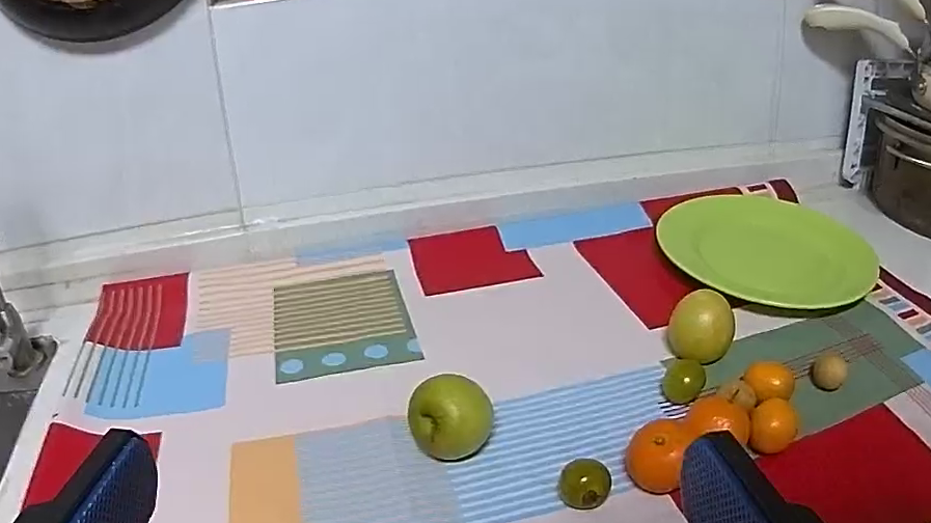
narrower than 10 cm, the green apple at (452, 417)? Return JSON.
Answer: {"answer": true}
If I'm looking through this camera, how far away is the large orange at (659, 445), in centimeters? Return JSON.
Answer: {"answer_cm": 30.9}
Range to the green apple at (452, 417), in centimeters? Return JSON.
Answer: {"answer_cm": 34.1}
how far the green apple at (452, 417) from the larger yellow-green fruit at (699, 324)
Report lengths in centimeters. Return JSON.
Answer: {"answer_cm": 18.7}
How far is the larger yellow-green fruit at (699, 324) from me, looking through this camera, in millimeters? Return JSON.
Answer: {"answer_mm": 402}
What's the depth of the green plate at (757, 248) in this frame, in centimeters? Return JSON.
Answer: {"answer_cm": 54.8}
